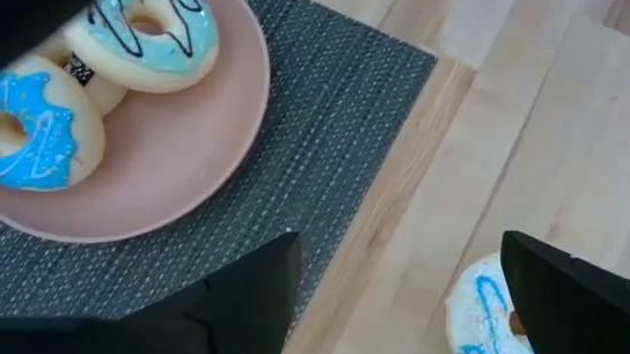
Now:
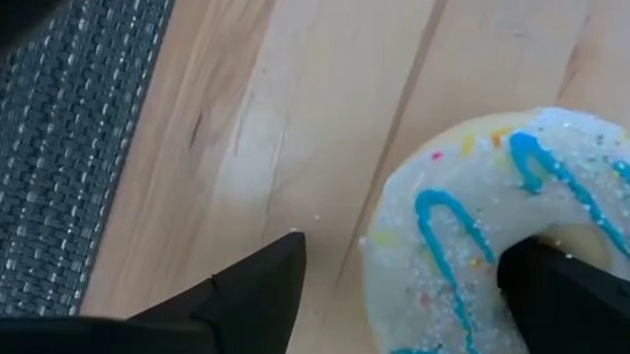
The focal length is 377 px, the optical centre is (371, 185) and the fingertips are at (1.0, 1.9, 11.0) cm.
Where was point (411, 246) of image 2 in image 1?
[473, 297]
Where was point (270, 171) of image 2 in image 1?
[405, 261]
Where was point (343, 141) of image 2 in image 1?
[440, 251]
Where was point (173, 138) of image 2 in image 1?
[362, 239]
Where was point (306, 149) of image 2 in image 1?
[423, 254]
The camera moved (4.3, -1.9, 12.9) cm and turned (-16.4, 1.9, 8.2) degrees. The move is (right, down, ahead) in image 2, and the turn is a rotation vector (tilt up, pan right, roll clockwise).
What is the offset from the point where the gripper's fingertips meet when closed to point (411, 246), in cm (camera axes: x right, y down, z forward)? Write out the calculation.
Match in image 1: (473, 297)
Lens distortion: small
With the camera's turn undone = (473, 297) rotated by (16.4, -1.9, -8.2) degrees = (463, 172)
Parallax in y = 172 − 246 = -74 px
Pixels from centre = 172 − 185 = -13 px
Depth = (focal length × move down − pixels from centre × move ahead) ÷ parallax = (377 × (-1.9) − (-13) × 12.9) ÷ (-74) = (-716.3 − (-167.7)) ÷ (-74) = -548.6 ÷ (-74) = 7.4 cm
Right of the camera = (x − centre x) × depth ÷ focal length = (411 − 371) × 7.4 ÷ 377 = 0.8 cm
Down from the camera = (y − centre y) × depth ÷ focal length = (246 − 185) × 7.4 ÷ 377 = 1.2 cm
Offset = (right, down, depth) − fingertips = (0.8, 1.2, 7.4) − (1.0, 1.9, 11.0) = (-0.2, -0.7, -3.6) cm
Between the fingers? no
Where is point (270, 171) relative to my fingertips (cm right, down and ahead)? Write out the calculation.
Match in image 1: (405, 261)
Lens distortion: small
With the camera's turn undone = (405, 261) rotated by (16.4, -1.9, -8.2) degrees = (395, 148)
Parallax in x = 395 − 270 = 125 px
Pixels from centre = 395 − 371 = 24 px
Depth = (focal length × move right − pixels from centre × move ahead) ÷ parallax = (377 × 4.3 − 24 × 12.9) ÷ 125 = (1621.1 − 309.6) ÷ 125 = 1311.5 ÷ 125 = 10.5 cm
Right of the camera = (x − centre x) × depth ÷ focal length = (270 − 371) × 10.5 ÷ 377 = -2.8 cm
Down from the camera = (y − centre y) × depth ÷ focal length = (171 − 185) × 10.5 ÷ 377 = -0.4 cm
Offset = (right, down, depth) − fingertips = (-2.8, -0.4, 10.5) − (1.0, 1.9, 11.0) = (-3.8, -2.3, -0.5) cm
Between the fingers? no
